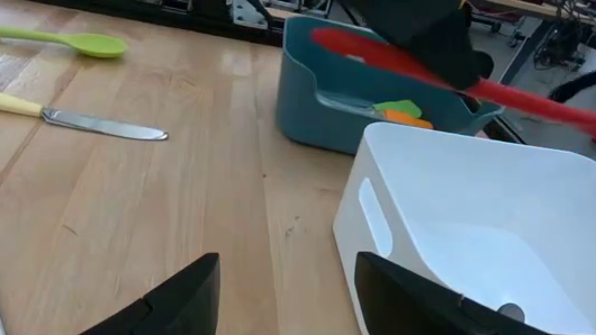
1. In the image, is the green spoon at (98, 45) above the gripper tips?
yes
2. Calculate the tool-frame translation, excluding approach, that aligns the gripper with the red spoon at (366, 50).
51 mm to the right, then 64 mm up
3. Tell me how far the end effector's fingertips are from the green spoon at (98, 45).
389 mm
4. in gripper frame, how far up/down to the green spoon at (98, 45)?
77 mm up
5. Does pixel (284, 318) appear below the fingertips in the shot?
yes
